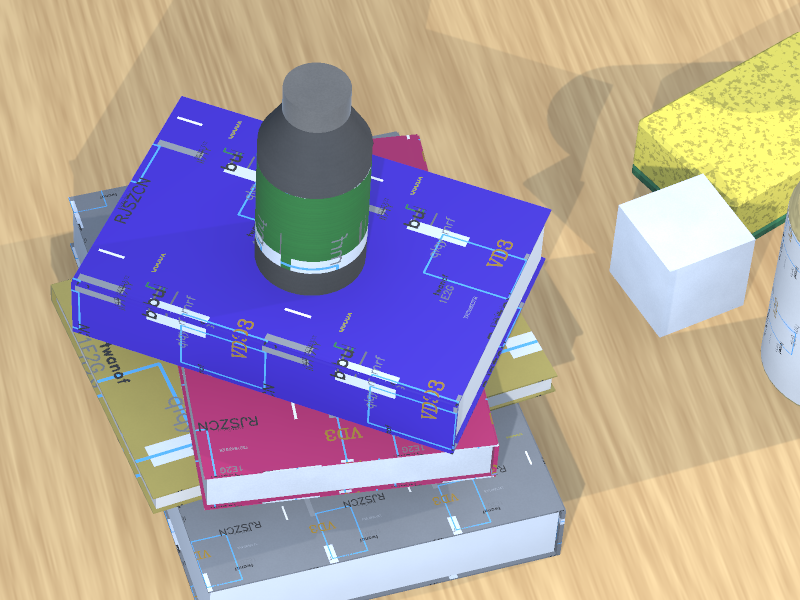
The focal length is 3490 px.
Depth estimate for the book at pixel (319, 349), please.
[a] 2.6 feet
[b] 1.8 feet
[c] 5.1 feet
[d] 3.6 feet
c
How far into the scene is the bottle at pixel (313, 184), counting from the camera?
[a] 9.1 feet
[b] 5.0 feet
b
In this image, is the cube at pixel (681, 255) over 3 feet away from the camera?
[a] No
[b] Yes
b
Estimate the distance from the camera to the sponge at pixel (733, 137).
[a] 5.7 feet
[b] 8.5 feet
a
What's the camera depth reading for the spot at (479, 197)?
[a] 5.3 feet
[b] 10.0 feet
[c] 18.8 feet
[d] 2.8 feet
a
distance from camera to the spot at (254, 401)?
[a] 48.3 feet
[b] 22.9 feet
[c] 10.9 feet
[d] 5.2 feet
d
